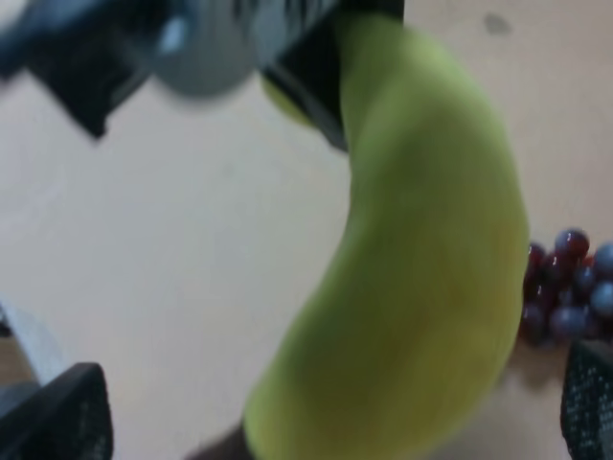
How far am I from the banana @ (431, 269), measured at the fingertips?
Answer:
3.9 cm.
